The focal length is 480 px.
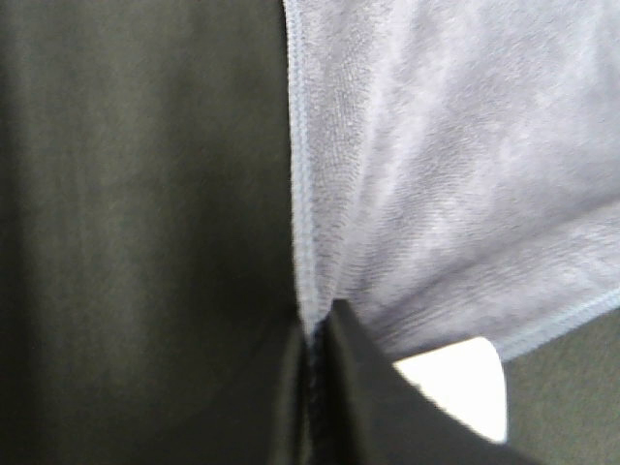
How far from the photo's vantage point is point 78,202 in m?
0.180

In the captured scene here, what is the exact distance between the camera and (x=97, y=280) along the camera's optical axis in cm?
17.4

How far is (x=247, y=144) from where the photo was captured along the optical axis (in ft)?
0.649

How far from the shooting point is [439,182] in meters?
0.202

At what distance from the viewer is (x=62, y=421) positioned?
0.159 meters

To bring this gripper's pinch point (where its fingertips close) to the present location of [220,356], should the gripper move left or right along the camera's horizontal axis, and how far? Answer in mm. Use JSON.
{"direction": "left", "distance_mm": 31}

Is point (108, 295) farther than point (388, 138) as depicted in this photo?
No

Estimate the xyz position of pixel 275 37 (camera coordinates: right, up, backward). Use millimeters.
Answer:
(-15, 78, -214)

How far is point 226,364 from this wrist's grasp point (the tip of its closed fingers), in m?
0.063

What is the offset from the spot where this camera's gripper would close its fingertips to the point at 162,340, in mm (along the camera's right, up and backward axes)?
(-52, -14, -51)

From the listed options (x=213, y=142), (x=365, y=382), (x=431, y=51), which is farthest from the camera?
(x=431, y=51)

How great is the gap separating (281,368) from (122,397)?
10.4cm

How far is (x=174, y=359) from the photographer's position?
170 mm

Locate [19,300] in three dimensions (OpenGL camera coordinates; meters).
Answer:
(-0.100, -0.031, -0.168)

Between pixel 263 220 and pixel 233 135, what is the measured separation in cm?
3.9

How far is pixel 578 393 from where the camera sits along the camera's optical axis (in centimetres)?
18.9

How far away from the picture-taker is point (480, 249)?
0.196 m

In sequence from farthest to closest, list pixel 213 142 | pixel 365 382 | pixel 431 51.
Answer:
pixel 431 51, pixel 213 142, pixel 365 382

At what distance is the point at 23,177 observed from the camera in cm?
18.0

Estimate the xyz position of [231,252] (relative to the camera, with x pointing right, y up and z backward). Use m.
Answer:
(-0.030, -0.016, -0.184)

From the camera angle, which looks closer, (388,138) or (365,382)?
(365,382)

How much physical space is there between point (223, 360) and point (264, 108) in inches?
4.06

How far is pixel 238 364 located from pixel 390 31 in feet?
0.520

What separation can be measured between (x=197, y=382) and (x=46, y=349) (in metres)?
0.053

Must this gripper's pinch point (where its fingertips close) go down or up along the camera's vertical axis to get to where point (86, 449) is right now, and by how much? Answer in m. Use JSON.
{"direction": "down", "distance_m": 0.046}

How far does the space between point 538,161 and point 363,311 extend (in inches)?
4.25
